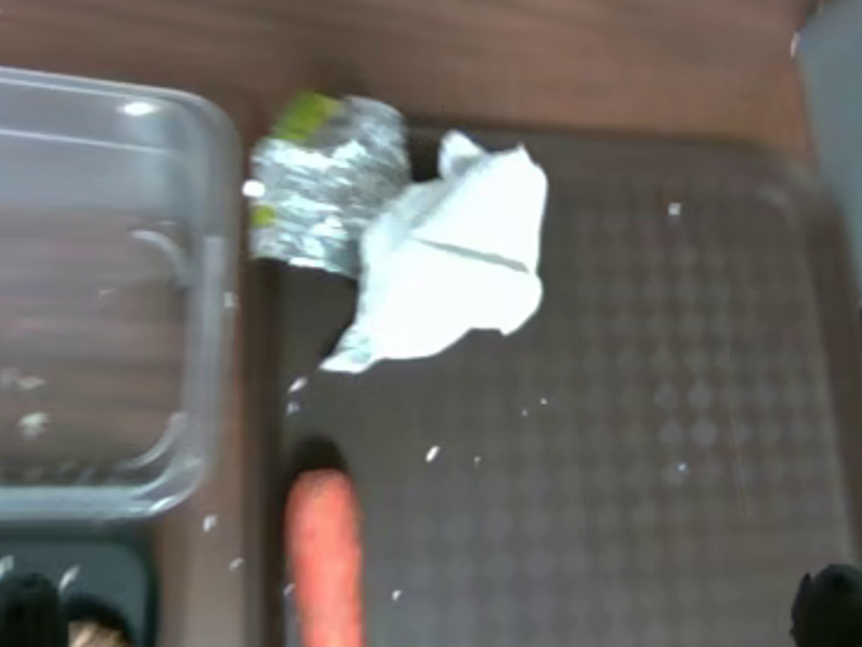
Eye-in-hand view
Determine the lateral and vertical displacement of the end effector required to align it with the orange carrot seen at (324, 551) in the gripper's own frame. Move 4.0 centimetres left and 12.7 centimetres down.
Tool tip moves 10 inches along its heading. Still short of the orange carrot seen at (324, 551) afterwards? nope
